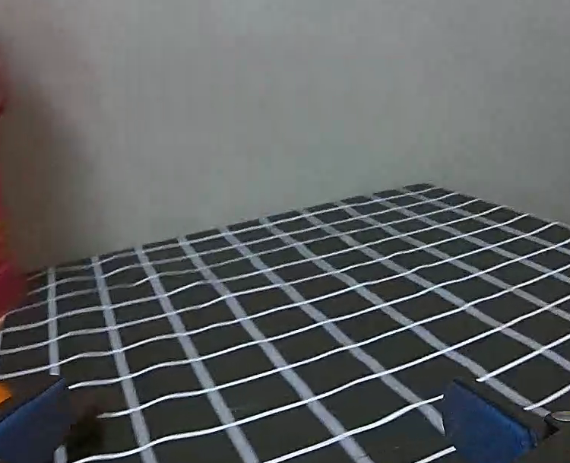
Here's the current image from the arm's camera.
The distance between the lens and the spot at (x=238, y=410) is 29 cm.
From the viewpoint of this photo, the spot at (x=26, y=298) is 46 cm away.
Seen from the camera, of the spot at (x=449, y=284) and the spot at (x=77, y=111) the further one is the spot at (x=77, y=111).
